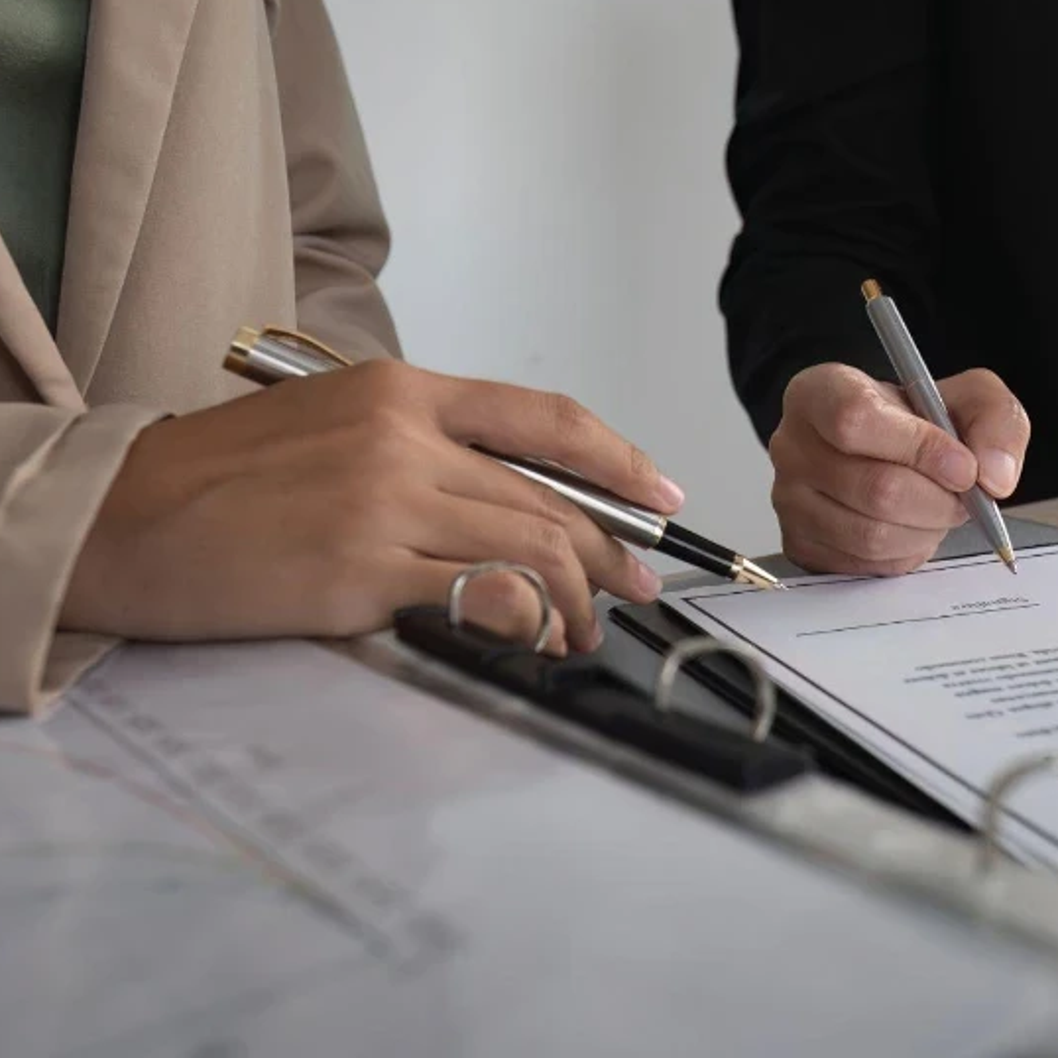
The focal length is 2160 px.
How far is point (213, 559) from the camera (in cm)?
45.4
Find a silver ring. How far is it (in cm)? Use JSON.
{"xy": [1049, 767], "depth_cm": 32.9}
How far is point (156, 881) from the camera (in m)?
0.348
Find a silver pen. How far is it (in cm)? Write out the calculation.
Location: (571, 486)
Endpoints: (236, 337), (779, 585)
Apparent span = √((779 − 236)² + (585 − 337)²) = 597 px
Physical span ≈ 14.2 cm
Distance = focal length × physical span ÷ apparent span = 2160 × 14.2 ÷ 597 = 51.4 cm
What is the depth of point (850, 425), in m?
0.566
